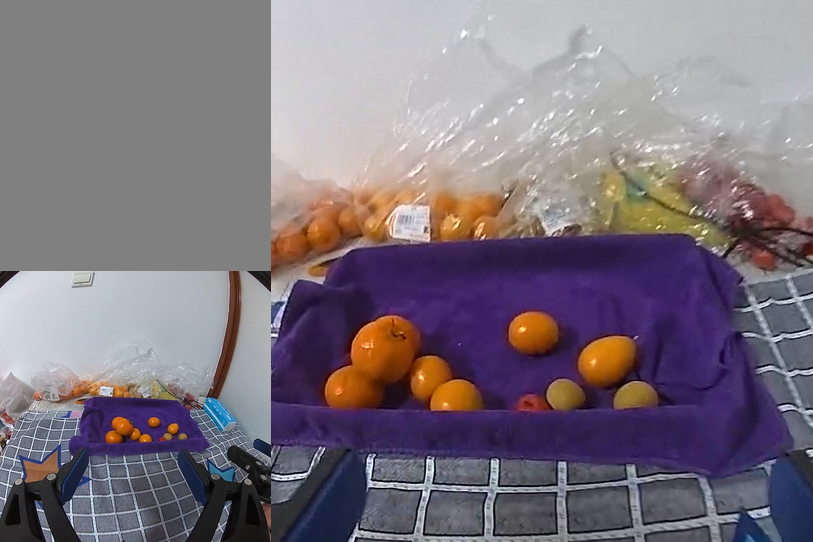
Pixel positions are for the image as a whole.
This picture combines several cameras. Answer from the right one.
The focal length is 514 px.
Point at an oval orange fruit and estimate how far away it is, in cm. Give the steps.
Position in the image: (606, 361)
Edges: (577, 363), (635, 363)
Size in pixels = 635 - 577 = 58 px
Physical size ≈ 4.0 cm
Depth = focal length · physical size / size in pixels = 514 · 4.0 / 58 = 35.4 cm
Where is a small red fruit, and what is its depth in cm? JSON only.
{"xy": [532, 404], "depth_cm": 32.8}
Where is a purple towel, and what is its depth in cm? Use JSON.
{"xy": [509, 278], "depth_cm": 46.6}
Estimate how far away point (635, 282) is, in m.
0.448
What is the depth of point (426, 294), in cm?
45.9
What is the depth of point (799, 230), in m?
0.468
